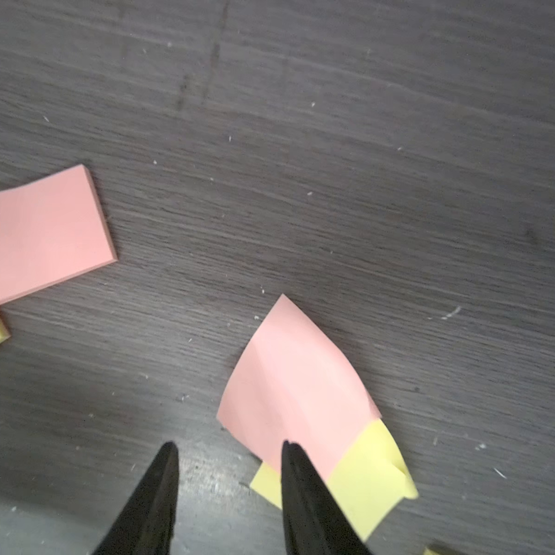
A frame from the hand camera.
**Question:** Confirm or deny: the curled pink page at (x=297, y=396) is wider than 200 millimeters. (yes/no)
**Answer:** No

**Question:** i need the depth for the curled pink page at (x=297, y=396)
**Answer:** Maybe 17.2 centimeters.

